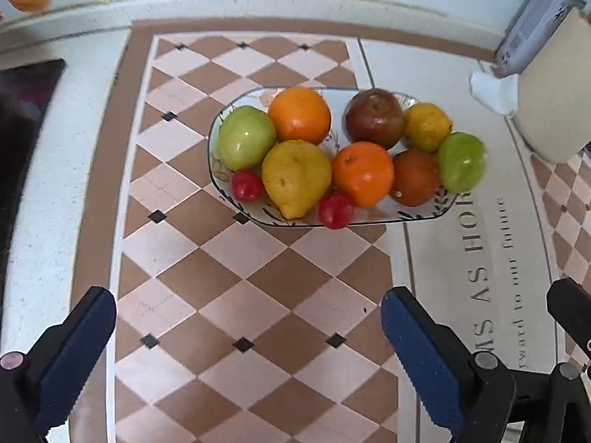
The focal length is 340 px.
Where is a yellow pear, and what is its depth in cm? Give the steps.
Location: (295, 176)
Edges: (271, 148), (319, 202)
Size in pixels = √((319 − 271)² + (202 − 148)²) = 72 px
Actual size ≈ 6.1 cm
Depth = focal length × actual size ÷ size in pixels = 340 × 6.1 ÷ 72 = 28.8 cm
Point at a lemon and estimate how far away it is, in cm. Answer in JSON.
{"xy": [428, 128], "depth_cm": 30.6}
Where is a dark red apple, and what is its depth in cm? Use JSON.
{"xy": [374, 118], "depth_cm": 30.6}
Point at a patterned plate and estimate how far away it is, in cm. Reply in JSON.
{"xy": [223, 179], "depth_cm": 31.4}
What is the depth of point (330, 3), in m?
0.419
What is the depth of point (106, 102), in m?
0.382
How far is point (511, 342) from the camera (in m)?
0.266
